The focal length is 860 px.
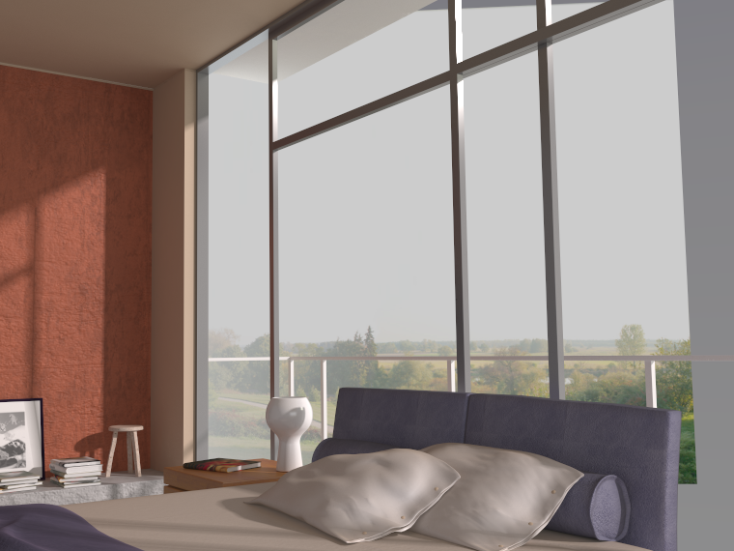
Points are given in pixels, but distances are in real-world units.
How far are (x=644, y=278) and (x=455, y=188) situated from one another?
1988 centimetres

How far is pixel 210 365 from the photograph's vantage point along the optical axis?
22.9 m

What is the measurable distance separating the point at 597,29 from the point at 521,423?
22.2 m

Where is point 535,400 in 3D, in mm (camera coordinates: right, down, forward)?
(571, 425, 2936)

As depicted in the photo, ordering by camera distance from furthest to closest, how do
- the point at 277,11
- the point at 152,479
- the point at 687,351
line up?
the point at 687,351 → the point at 152,479 → the point at 277,11

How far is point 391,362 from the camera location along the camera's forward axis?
22686 millimetres

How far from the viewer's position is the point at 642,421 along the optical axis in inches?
102

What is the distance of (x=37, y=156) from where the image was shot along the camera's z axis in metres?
5.98

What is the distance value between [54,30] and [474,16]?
19.5 meters

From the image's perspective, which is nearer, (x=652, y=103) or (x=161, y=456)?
(x=161, y=456)

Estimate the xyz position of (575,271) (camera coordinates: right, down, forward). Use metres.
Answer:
(5.44, -0.11, 22.68)

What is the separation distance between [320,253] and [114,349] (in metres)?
16.9

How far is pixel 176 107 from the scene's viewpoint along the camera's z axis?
6190mm

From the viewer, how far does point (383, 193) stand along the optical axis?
23.1 m

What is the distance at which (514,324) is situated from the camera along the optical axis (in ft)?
74.3

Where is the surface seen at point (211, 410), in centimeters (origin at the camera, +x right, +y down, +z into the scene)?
(-418, 361, 2281)

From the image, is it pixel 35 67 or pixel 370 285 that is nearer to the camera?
pixel 35 67

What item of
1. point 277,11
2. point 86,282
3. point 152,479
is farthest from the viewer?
point 86,282

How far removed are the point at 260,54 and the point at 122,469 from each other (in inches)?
123

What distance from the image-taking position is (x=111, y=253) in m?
6.25

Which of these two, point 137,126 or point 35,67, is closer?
point 35,67

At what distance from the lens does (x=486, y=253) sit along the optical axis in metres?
22.8

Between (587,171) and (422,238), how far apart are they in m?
4.68
